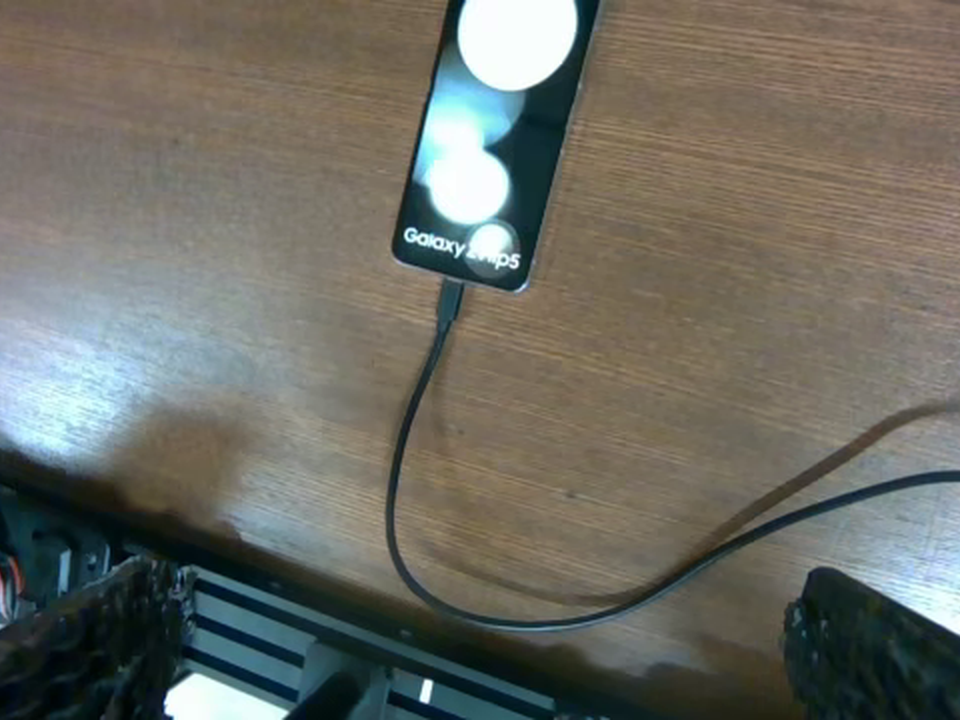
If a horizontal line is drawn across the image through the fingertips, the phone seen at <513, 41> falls above it.
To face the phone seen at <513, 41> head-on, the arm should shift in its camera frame up.
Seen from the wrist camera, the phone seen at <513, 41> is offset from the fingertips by 0.8 cm to the right.
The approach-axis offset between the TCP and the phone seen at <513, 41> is 25.7 cm.
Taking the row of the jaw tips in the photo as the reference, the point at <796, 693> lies below it.
